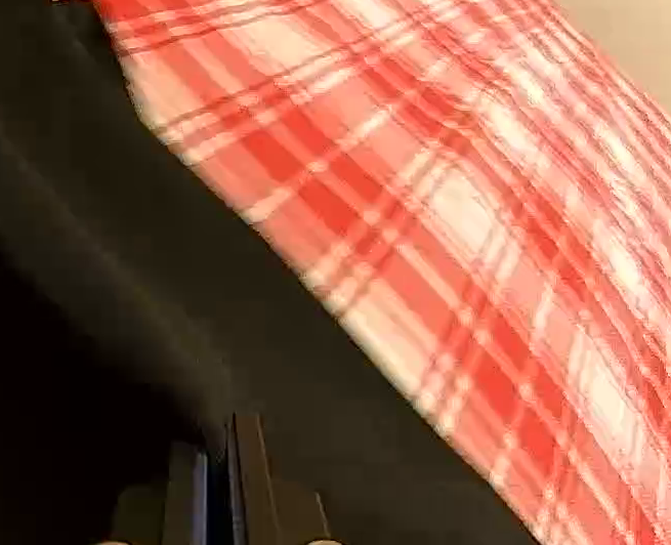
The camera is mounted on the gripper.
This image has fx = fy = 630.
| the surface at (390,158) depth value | 15.1 inches |
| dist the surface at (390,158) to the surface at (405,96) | 3.5 inches |
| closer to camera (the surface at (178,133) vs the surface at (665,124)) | The surface at (178,133) |
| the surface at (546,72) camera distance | 30.3 inches |
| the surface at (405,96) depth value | 17.6 inches |
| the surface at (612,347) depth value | 17.5 inches |
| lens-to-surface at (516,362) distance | 13.7 inches |
